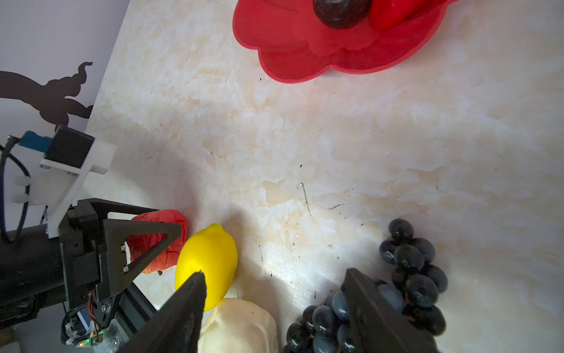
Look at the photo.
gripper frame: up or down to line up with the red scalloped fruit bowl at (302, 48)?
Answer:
It's up in the gripper's frame.
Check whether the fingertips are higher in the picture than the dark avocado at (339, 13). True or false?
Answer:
False.
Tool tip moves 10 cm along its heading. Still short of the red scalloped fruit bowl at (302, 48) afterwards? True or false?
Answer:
true
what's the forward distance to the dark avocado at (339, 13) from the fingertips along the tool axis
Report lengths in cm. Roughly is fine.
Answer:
It's 18 cm.
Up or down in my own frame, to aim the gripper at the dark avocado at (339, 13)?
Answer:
Move up.
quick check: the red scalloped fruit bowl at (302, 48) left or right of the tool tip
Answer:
Right, I think.
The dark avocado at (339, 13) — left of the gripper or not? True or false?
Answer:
false
